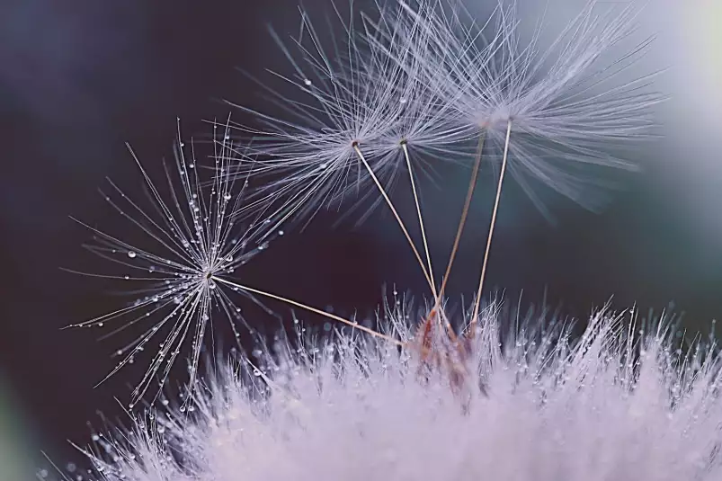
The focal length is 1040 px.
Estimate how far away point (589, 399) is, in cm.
3.6
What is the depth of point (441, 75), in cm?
4.5
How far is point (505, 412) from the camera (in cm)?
3.4
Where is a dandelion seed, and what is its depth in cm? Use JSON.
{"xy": [178, 262], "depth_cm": 4.5}
